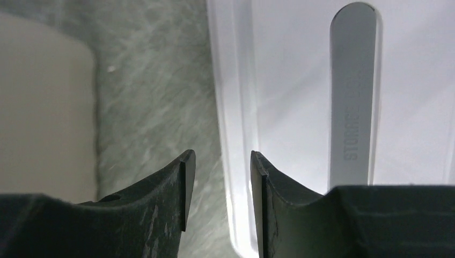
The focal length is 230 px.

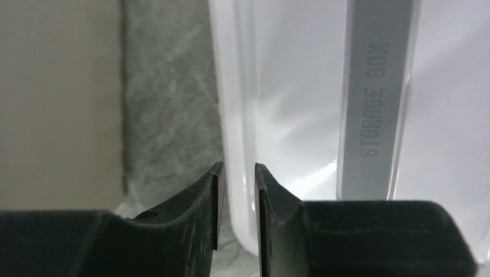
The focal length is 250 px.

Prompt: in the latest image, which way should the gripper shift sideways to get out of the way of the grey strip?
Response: left

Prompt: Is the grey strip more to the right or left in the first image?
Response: right

